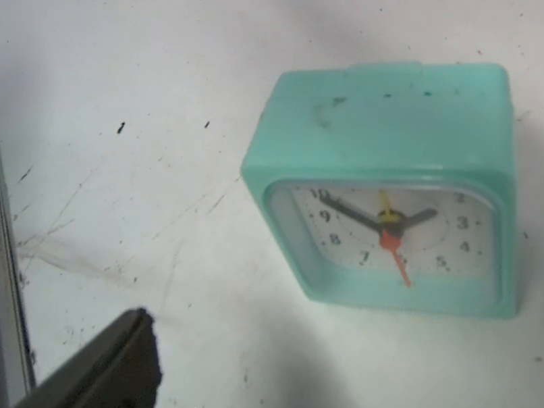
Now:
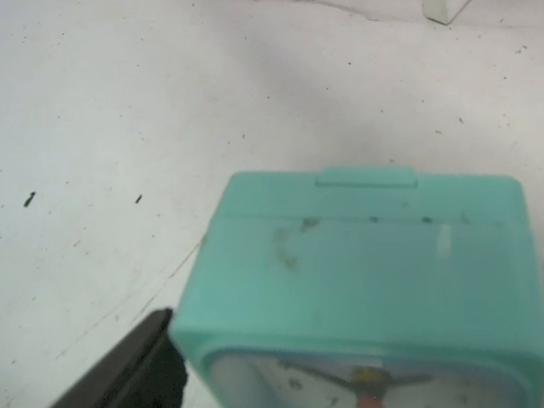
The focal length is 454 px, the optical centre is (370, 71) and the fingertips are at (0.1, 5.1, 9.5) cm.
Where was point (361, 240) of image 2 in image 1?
[378, 109]
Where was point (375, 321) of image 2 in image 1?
[386, 156]
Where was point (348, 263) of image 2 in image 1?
[367, 123]
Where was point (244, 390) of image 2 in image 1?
[295, 227]
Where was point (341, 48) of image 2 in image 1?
out of view
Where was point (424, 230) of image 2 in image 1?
[425, 100]
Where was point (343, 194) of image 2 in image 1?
[365, 81]
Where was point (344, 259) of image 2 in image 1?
[364, 121]
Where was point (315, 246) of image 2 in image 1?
[343, 114]
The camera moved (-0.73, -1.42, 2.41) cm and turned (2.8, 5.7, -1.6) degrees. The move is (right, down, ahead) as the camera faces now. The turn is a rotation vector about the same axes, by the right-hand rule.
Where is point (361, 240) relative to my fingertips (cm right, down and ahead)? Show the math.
Same point in image 1: (378, 109)
Lens distortion: small
Without the rotation = (378, 109) rotated by (-2.8, -5.7, 1.6) degrees = (331, 131)
Shift in y = 131 − 240 = -109 px
Pixels from centre = 131 − 71 = 60 px
Depth = (focal length × move down − pixels from centre × move ahead) ÷ shift = (454 × (-1.42) − 60 × 2.41) ÷ (-109) = (-644.68 − 144.6) ÷ (-109) = -789.28 ÷ (-109) = 7.2 cm
Right of the camera ≈ -0.2 cm
Down from the camera ≈ 2.5 cm
From the fingertips = (right, down, depth) − fingertips = (-0.2, 2.5, 7.2) − (0.1, 5.1, 9.5) = (-0.3, -2.6, -2.3) cm
Would the fingertips close on that exact spot? no
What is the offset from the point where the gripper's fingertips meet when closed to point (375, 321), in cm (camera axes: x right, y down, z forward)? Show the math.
Same point in image 1: (386, 156)
Lens distortion: small
Without the rotation = (386, 156) rotated by (-2.8, -5.7, 1.6) degrees = (338, 179)
Shift in y = 179 − 321 = -142 px
Pixels from centre = 179 − 71 = 108 px
Depth = (focal length × move down − pixels from centre × move ahead) ÷ shift = (454 × (-1.42) − 108 × 2.41) ÷ (-142) = (-644.68 − 260.28) ÷ (-142) = -904.96 ÷ (-142) = 6.4 cm
Right of the camera ≈ 0.1 cm
Down from the camera ≈ 3.3 cm
From the fingertips = (right, down, depth) − fingertips = (0.1, 3.3, 6.4) − (0.1, 5.1, 9.5) = (0.0, -1.8, -3.1) cm
Would the fingertips close on that exact spot? no
